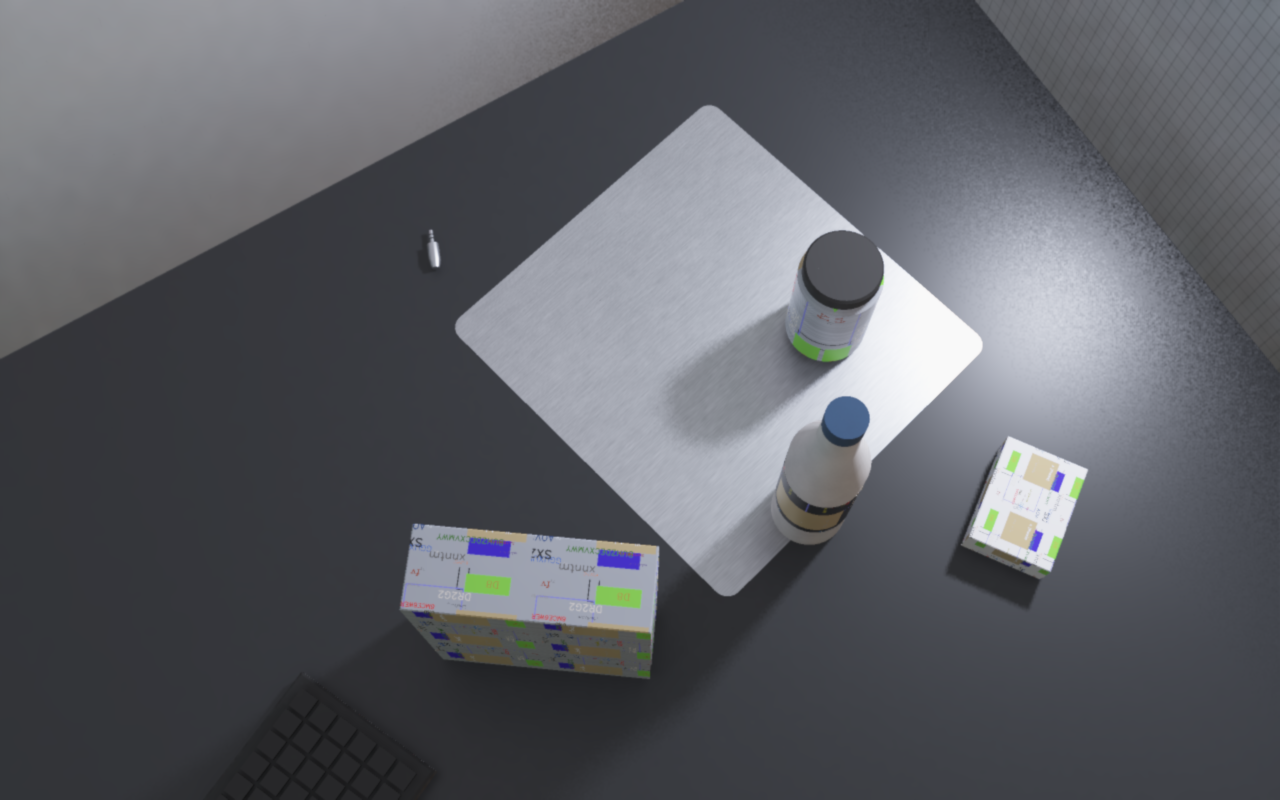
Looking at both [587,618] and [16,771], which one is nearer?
[587,618]

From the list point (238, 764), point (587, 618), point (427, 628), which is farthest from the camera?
point (238, 764)

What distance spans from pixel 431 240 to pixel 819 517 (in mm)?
420

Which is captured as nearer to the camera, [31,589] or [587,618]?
[587,618]

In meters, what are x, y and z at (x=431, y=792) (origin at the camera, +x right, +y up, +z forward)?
(-0.158, -0.297, 1.051)

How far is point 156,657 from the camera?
1.09m

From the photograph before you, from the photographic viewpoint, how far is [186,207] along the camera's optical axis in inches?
61.56

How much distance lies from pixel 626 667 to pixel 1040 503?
1.154 feet

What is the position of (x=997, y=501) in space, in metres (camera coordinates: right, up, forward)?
(0.282, -0.080, 1.095)

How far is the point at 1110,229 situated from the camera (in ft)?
3.96

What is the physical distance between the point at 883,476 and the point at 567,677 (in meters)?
0.30

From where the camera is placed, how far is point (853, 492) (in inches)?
38.75

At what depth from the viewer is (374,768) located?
40.97 inches

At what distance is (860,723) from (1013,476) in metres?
0.23

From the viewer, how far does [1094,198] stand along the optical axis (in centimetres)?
121.6

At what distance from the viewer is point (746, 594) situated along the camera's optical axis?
1101 mm

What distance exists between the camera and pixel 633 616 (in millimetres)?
888
